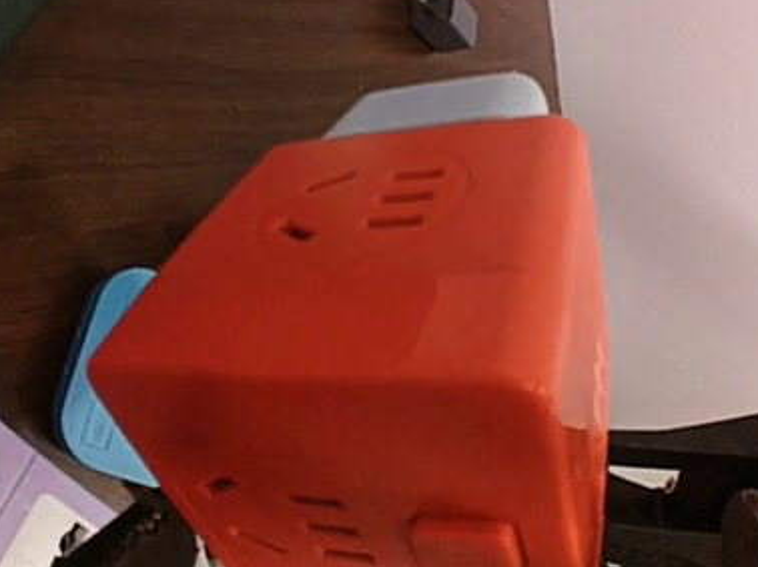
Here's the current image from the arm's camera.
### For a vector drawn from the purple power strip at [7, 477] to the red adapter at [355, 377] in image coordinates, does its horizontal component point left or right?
right

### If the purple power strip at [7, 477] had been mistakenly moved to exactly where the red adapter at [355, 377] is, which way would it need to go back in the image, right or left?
left

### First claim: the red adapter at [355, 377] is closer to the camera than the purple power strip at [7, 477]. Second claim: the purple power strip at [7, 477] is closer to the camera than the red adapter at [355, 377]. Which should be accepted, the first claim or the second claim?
the first claim

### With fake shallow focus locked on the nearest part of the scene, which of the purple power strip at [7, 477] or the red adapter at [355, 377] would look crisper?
the red adapter

